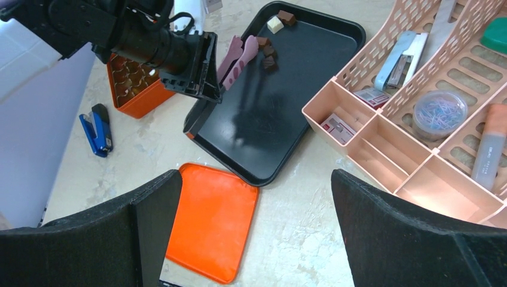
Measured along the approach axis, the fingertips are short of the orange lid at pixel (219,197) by 15.1 cm.
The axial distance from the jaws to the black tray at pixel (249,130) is 26.3 cm.
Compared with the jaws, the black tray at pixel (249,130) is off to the left.
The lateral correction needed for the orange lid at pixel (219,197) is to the left.
